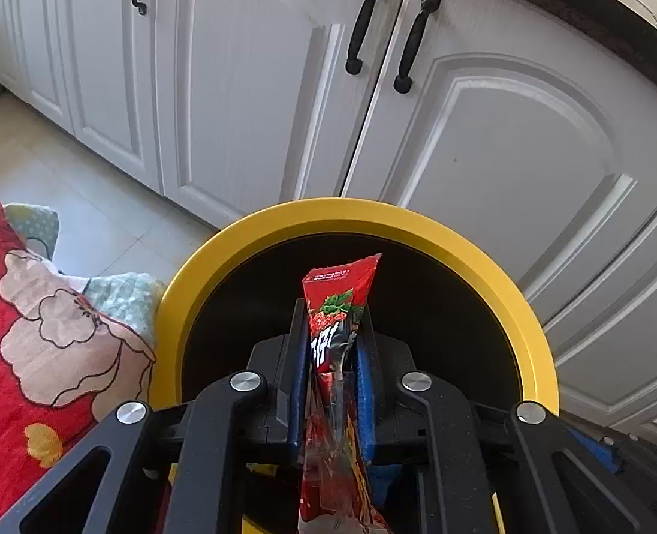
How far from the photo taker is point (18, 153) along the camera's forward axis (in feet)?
2.790

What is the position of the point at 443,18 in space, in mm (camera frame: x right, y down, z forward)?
(122, -255, 307)

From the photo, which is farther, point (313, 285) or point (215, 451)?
point (313, 285)

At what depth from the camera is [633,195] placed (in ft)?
1.066

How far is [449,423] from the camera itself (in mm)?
66

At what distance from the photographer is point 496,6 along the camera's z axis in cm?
27.3

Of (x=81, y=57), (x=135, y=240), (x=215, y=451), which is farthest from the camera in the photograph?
(x=135, y=240)

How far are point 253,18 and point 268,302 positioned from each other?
1.214ft

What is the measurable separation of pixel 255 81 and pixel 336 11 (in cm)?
16.7

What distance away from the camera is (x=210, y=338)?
23.5 centimetres

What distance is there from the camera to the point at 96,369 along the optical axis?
130mm

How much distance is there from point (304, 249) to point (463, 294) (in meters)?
0.136

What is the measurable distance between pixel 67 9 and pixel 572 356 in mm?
1250

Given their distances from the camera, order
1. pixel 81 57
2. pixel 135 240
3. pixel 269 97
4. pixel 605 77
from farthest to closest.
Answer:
pixel 135 240, pixel 81 57, pixel 269 97, pixel 605 77

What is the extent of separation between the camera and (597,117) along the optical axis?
29.6 cm

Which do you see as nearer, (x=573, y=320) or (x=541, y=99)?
(x=541, y=99)

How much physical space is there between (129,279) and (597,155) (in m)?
0.459

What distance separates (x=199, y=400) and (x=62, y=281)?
13.6cm

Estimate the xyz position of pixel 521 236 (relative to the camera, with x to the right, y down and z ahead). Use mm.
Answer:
(259, -35, 447)

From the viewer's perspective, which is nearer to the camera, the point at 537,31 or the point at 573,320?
the point at 537,31

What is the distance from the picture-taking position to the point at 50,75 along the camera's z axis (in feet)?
2.307

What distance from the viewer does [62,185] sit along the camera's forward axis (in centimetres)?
84.1

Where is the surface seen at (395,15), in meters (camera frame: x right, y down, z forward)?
(0.075, -0.270, 0.330)
